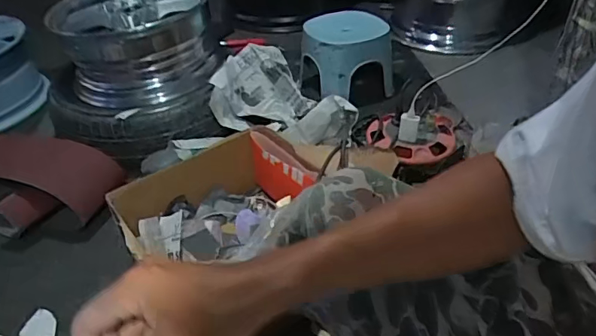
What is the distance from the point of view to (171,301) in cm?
30.9

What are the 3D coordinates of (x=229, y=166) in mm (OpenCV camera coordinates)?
(-147, -2, 1022)

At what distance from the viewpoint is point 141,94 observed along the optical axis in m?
1.19

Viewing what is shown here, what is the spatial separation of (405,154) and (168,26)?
0.64 m

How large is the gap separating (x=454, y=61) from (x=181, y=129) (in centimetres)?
101.0

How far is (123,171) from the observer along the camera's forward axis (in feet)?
3.81

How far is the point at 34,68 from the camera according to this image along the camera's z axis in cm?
159.1

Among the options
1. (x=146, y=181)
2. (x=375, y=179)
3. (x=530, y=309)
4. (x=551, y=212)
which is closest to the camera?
(x=551, y=212)

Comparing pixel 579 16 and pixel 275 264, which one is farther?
pixel 579 16

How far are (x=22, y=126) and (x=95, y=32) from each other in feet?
1.14

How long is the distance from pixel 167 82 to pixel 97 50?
0.575 ft

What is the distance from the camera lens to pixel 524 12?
164.5 cm

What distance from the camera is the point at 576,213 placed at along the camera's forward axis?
0.992ft

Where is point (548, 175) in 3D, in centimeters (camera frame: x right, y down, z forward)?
(16.2, 0.5, 30.6)

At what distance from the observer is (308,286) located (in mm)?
323

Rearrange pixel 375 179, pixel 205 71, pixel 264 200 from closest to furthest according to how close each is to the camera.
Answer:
pixel 375 179 < pixel 264 200 < pixel 205 71

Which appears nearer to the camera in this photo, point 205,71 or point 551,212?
point 551,212

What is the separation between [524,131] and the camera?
35.8cm

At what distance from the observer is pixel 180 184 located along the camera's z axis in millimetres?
989

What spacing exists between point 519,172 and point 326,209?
0.16 meters

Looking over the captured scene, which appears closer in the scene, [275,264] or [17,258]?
[275,264]

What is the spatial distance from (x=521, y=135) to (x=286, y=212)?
1.404ft

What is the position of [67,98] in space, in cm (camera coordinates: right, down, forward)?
(-59.0, -17.8, 121.1)
